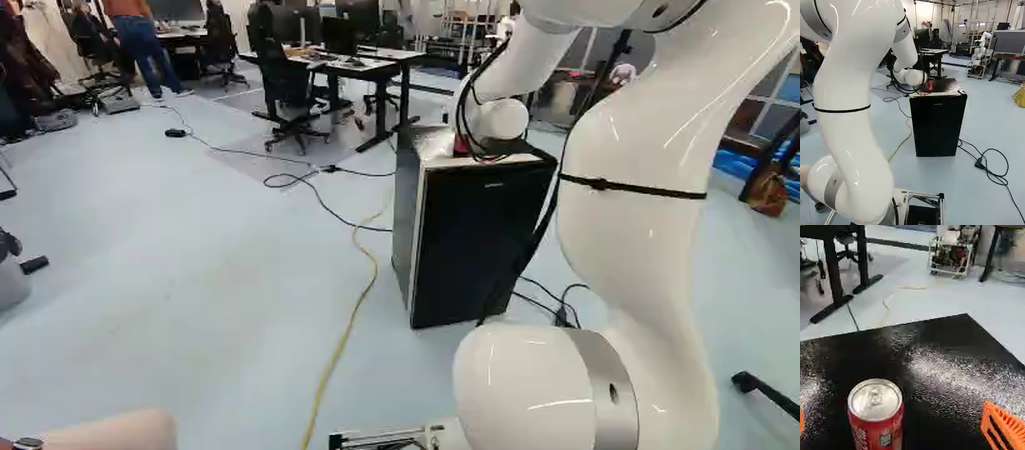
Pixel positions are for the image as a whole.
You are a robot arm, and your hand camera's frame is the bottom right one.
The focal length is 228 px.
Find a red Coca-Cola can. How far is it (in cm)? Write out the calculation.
Location: (876, 437)
Edges: (849, 424), (902, 424)
Size in the image = 902 - 849 = 53 px
Actual size ≈ 5.6 cm
Depth = focal length × actual size / size in the image = 228 × 5.6 / 53 = 24.1 cm
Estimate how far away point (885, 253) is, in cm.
356.1
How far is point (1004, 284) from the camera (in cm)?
273.6
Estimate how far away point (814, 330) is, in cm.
190.9
